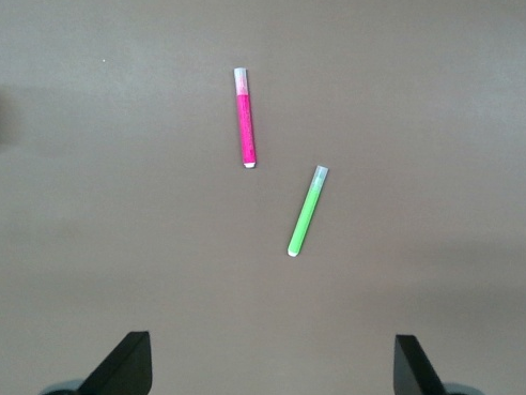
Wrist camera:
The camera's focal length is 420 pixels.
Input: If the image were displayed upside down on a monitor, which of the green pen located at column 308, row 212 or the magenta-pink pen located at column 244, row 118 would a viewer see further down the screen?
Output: The magenta-pink pen
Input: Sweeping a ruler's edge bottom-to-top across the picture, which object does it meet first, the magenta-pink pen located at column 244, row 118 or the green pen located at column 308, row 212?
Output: The green pen
